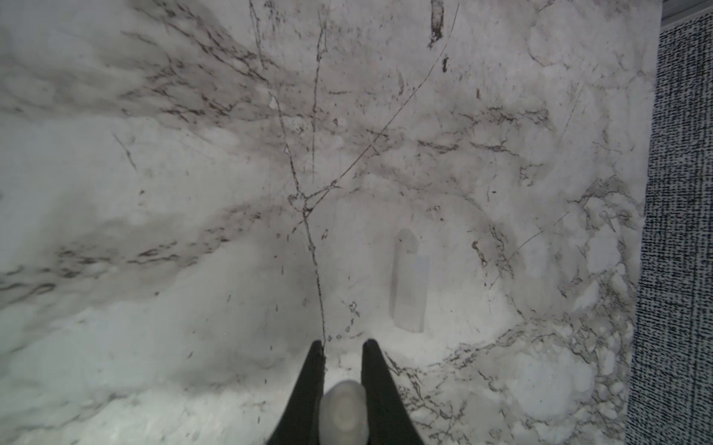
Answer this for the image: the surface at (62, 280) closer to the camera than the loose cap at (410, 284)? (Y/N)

Y

